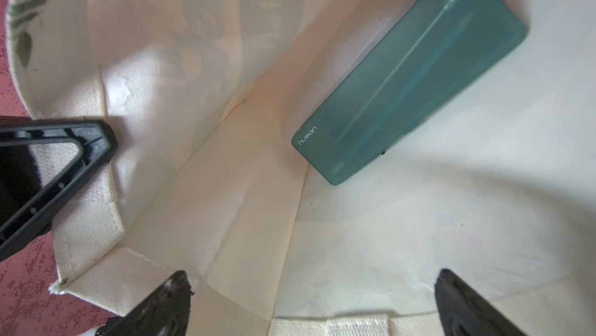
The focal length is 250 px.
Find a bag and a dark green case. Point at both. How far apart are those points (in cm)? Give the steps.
Bag: pixel (194, 33), depth ~ 15.1 cm
Dark green case: pixel (460, 30), depth ~ 17.8 cm
Offset in the image plane ~ 17.7 cm
Depth offset = 17.8 - 15.1 = 2.7 cm
Total distance = sqrt(offset in the image plane**2 + depth offset**2) = sqrt(17.7**2 + 2.7**2) = 17.9 cm
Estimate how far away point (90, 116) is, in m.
0.128
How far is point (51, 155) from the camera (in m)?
0.126
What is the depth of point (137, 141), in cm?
14.2
